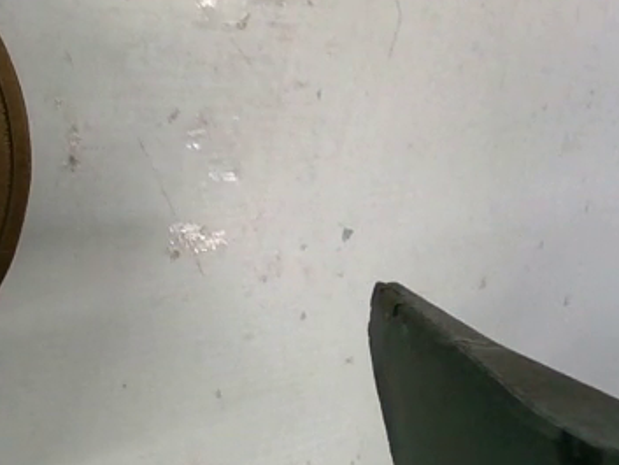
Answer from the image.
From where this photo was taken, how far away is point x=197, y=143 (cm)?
21.0 centimetres
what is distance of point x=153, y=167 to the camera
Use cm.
20.2 centimetres
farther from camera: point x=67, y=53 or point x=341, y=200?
Point x=341, y=200
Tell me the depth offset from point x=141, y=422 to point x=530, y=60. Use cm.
9.3 centimetres
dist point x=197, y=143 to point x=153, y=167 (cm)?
1.5 centimetres
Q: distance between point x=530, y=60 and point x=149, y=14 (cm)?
18.0 centimetres
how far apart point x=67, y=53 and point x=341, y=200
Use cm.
11.2 centimetres
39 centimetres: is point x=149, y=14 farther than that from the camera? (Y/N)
N
